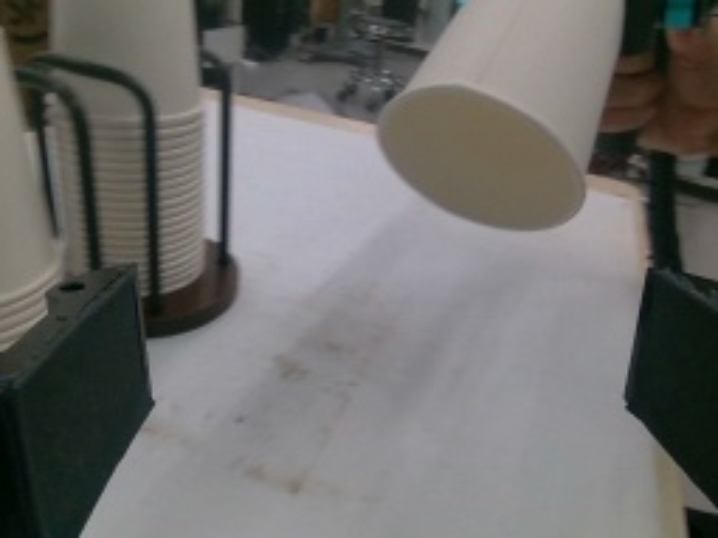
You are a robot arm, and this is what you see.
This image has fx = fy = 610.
Q1. Let me know the depth of the surface at (620, 443).
A1. 29.3 cm.

Q2. Let me know the depth of the surface at (336, 18).
A2. 418.2 cm.

Q3. Let me know the depth of the surface at (637, 497).
A3. 26.4 cm.

Q4. Let me know the depth of the surface at (305, 370).
A4. 30.7 cm.

